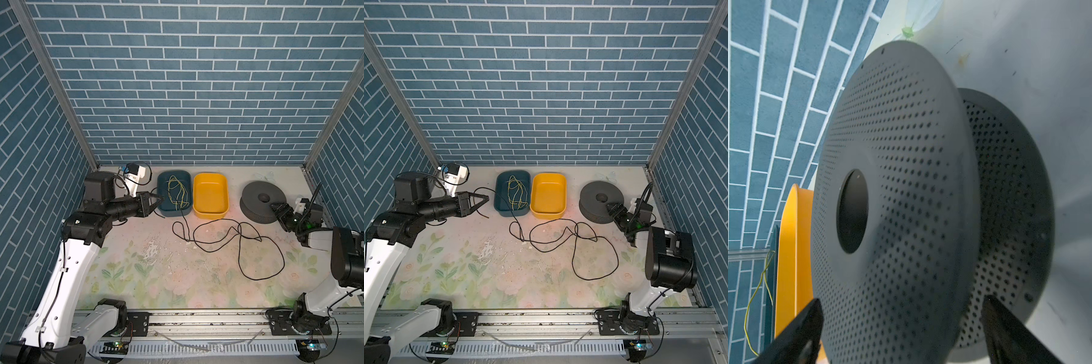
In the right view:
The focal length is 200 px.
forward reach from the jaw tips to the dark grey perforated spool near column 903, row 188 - 2 cm.
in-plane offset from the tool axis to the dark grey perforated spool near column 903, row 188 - 0 cm right and 5 cm up.
